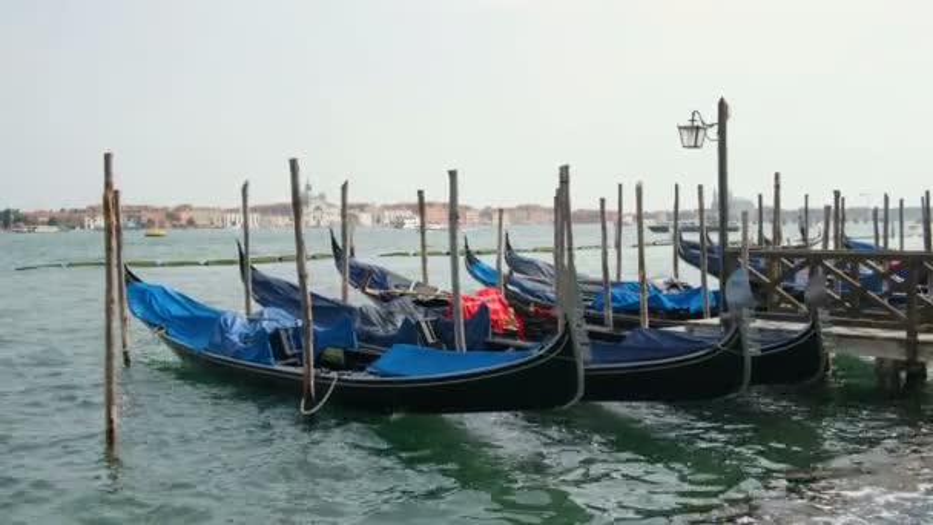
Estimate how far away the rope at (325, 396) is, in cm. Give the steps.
Edge pixels: (299, 411), (338, 380)
Real span ≈ 36.9 cm
Apparent span = √((338 − 299)² + (411 − 380)²) = 50 px
Focal length ≈ 980 px
Depth = focal length × real span / apparent span = 980 × 36.9 / 50 = 723.2 cm
